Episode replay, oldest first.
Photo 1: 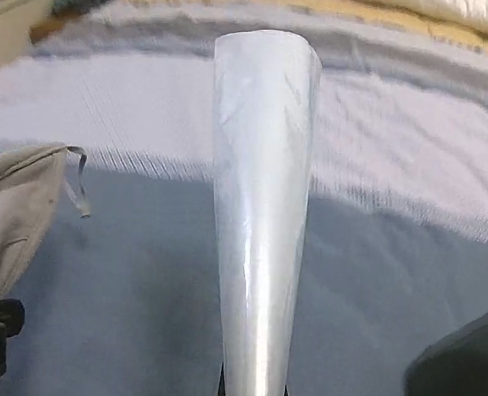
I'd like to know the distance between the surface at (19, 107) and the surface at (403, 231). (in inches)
approx. 20.3 inches
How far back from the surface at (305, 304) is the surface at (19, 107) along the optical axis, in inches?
approx. 9.2 inches
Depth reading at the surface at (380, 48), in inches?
approx. 27.7 inches
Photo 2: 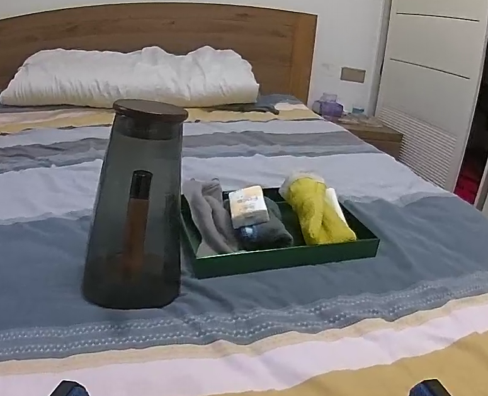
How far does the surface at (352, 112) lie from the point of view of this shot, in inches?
approx. 87.9 inches
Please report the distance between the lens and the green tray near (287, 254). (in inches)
approx. 21.9 inches
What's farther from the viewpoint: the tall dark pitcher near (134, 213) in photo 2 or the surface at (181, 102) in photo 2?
the surface at (181, 102) in photo 2
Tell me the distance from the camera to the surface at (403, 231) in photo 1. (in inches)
approx. 12.2 inches
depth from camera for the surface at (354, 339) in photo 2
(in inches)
approx. 17.0 inches
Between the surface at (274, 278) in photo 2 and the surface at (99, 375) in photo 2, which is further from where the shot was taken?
the surface at (274, 278) in photo 2
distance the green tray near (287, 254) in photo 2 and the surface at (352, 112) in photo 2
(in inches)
approx. 73.6 inches
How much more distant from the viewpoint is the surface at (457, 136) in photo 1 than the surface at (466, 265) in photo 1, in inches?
approx. 6.6 inches
